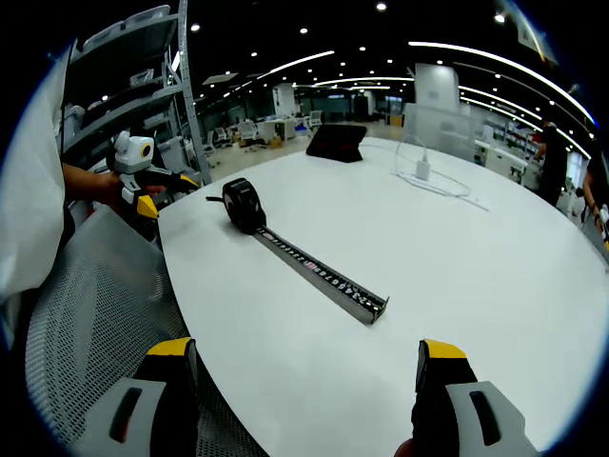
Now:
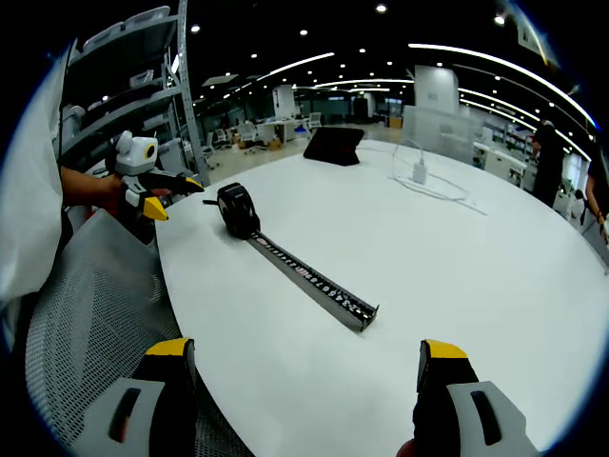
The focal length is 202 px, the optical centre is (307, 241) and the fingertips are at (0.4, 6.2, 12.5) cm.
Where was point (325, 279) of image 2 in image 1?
[334, 272]
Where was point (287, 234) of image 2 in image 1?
[294, 229]
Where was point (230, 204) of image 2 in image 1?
[236, 199]
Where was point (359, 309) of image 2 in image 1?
[369, 302]
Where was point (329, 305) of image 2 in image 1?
[339, 298]
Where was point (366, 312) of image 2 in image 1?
[376, 304]
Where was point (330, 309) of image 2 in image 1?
[340, 302]
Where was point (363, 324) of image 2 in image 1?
[374, 316]
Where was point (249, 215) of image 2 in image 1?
[255, 210]
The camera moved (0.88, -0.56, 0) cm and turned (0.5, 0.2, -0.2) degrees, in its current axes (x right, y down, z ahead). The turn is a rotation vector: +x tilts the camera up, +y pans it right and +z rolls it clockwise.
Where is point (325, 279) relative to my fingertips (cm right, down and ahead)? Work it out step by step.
Match in image 1: (334, 272)
Lens distortion: small
Corrected for the turn = (334, 272) rotated by (-0.5, -0.2, 0.2) degrees = (333, 274)
Disparity in x = 333 - 325 = 8 px, too small to triangulate
Estimated depth ≈ 22.9 cm
Right of the camera = (x - centre x) × depth / focal length = (325 - 307) × 22.9 / 202 = 2.0 cm
Down from the camera = (y - centre y) × depth / focal length = (279 - 241) × 22.9 / 202 = 4.3 cm
Offset = (right, down, depth) - fingertips = (2.0, 4.3, 22.9) - (0.4, 6.2, 12.5) = (1.6, -1.9, 10.4) cm
Between the fingers? no
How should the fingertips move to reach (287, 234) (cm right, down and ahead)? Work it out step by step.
Match in image 1: (294, 229)
Lens distortion: small
Corrected for the turn = (294, 229) rotated by (-0.5, -0.2, 0.2) degrees = (293, 231)
Disparity in x = 293 - 287 = 6 px, too small to triangulate
Estimated depth ≈ 31.7 cm
Right of the camera = (x - centre x) × depth / focal length = (287 - 307) × 31.7 / 202 = -3.1 cm
Down from the camera = (y - centre y) × depth / focal length = (234 - 241) × 31.7 / 202 = -1.1 cm
Offset = (right, down, depth) - fingertips = (-3.1, -1.1, 31.7) - (0.4, 6.2, 12.5) = (-3.5, -7.3, 19.2) cm
Between the fingers? no
